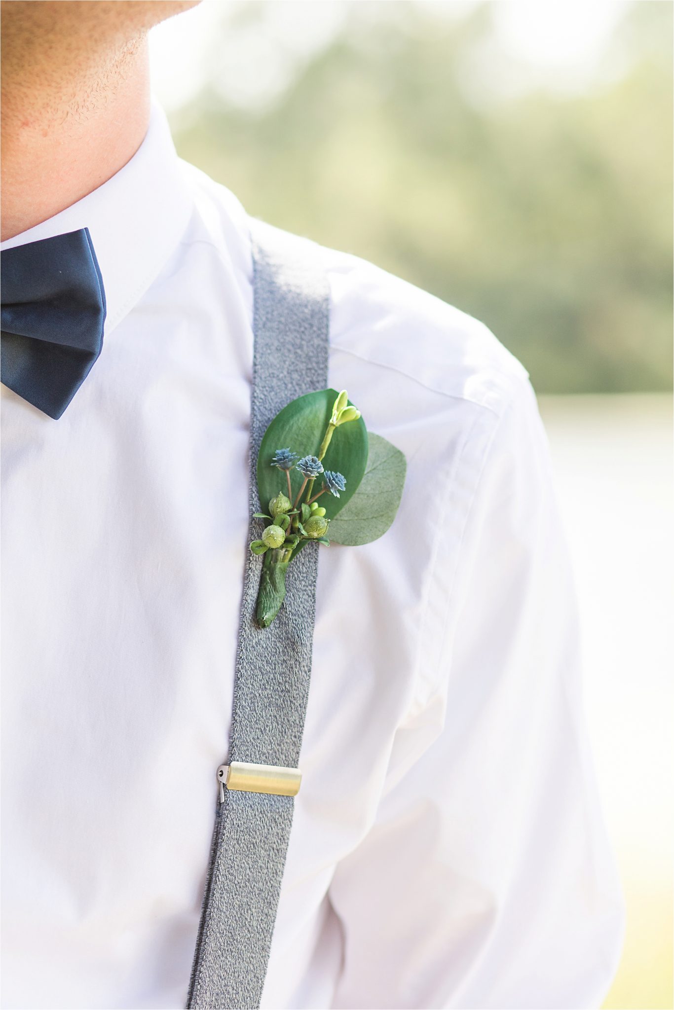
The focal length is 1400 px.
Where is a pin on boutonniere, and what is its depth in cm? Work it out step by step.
Position in the image: (319, 486)
Edge pixels: (261, 625), (354, 407)
Span in the image = √((354 - 261)² + (625 - 407)²) = 237 px
True span ≈ 10.3 cm
Distance from the camera = focal length · true span / span in the image = 1400 · 10.3 / 237 = 60.8 cm
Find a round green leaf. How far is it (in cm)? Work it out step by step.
Position in the image: (372, 497)
Edge pixels: (350, 545), (394, 446)
Span in the image = √((394 - 350)² + (545 - 446)²) = 108 px
True span ≈ 4.8 cm
Distance from the camera = focal length · true span / span in the image = 1400 · 4.8 / 108 = 62.2 cm
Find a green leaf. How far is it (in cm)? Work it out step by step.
Position in the image: (308, 442)
Edge pixels: (262, 439), (367, 455)
Span in the image = √((367 - 262)² + (455 - 439)²) = 106 px
True span ≈ 4.6 cm
Distance from the camera = focal length · true span / span in the image = 1400 · 4.6 / 106 = 60.8 cm
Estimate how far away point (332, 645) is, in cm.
61.6
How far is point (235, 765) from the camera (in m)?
0.591
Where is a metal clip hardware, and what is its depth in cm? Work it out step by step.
Position in the image: (259, 779)
Edge pixels: (217, 776), (300, 781)
Span in the image = √((300 - 217)² + (781 - 776)²) = 83 px
True span ≈ 3.5 cm
Distance from the camera = focal length · true span / span in the image = 1400 · 3.5 / 83 = 59.0 cm
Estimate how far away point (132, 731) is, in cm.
58.6
